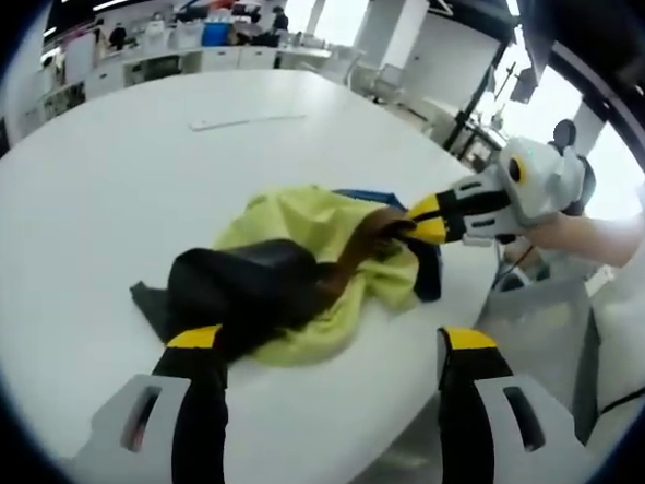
Measured from the camera, is point (343, 431) farther than point (426, 351)? Answer yes or no.
no
Point (263, 400) or point (436, 70): which one is farther away from the camera?
point (436, 70)
Give the depth of point (269, 375) relative to the camera. Give it in cm. Just the number.
17.4
Taking depth into account, what's the distance between point (243, 286) and point (263, 400), in cm? Just the number.
10.9
Tell me if point (243, 286) is nearer to the camera than 20 cm. Answer yes or no.
yes
Give me the depth of point (387, 99). Give it in cm. Just the number.
298.7
How far is point (269, 375) located from point (436, 70), in cm? Just the number.
535.2
